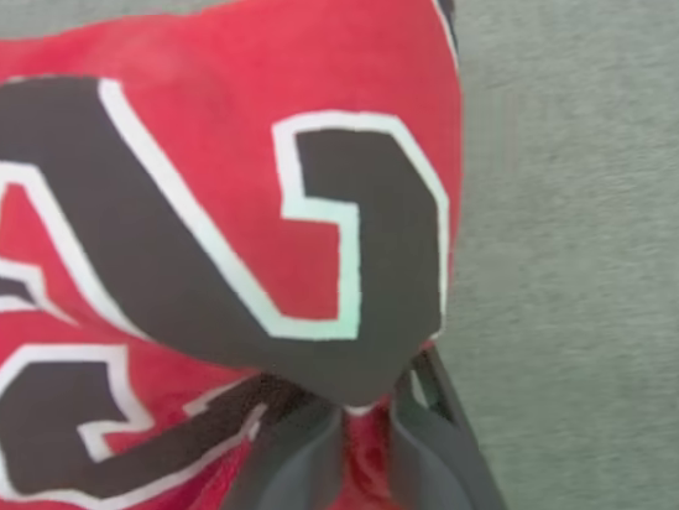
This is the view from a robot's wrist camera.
Tell me the distance between the camera and the point at x=602, y=42. Measure in m.
About 0.198 m.
Can you tell how far the point at x=661, y=138 is from the camera (m)?
About 0.188 m.
Find the distance between the point at x=501, y=416 and the camera. Measure in m.
About 0.169 m.
Compute the norm of the vector from the point at x=661, y=138 to the point at x=501, y=416. Measure in m.
About 0.102 m.
Is the point at x=562, y=11 out past 0.3 m from the camera? Return a boolean.
False
Estimate the camera's range to the point at x=644, y=136. Measure in m.
About 0.189 m.
dist the point at x=656, y=239 to the point at x=562, y=11 (m)?
About 0.083 m.
How far do you reckon the point at x=508, y=312 is from the point at x=644, y=136 (m)?
About 0.074 m.
